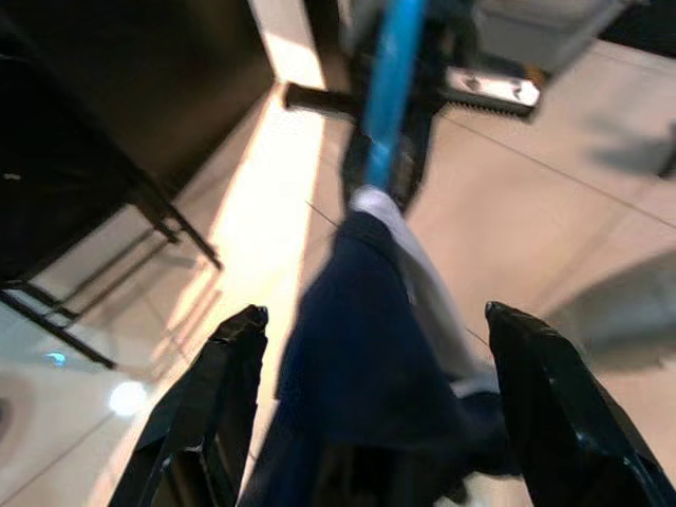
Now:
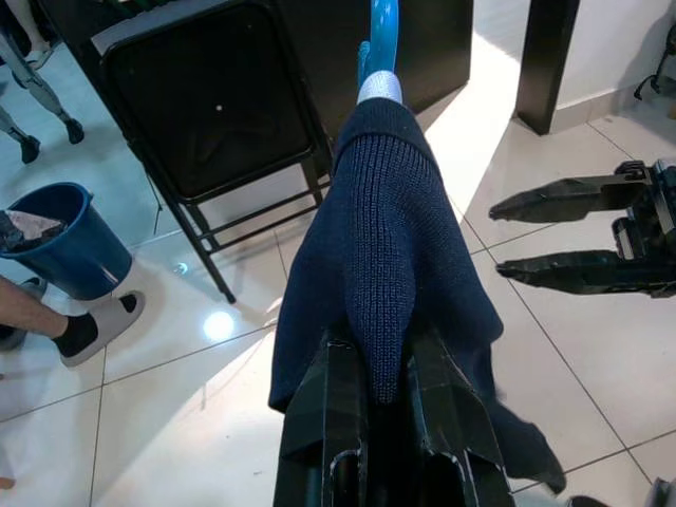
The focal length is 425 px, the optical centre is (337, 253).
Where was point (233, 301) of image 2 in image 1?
[113, 365]
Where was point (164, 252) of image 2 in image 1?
[13, 350]
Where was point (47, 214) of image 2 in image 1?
out of view
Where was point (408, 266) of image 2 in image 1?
on the gripper
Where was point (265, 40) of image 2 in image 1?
[38, 95]
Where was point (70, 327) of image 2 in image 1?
out of view
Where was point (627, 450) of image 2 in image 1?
hidden
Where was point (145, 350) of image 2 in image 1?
[28, 458]
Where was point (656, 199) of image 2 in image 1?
moved
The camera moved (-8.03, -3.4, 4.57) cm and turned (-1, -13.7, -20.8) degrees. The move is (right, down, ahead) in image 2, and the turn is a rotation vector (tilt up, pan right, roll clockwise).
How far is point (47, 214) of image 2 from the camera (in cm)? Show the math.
Match in image 1: out of view, so can't triangulate
Depth by eye ≈ 116.0 cm
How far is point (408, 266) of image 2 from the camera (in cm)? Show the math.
Match in image 1: it moves with the camera, so can't triangulate
Depth by eye ≈ 8.5 cm
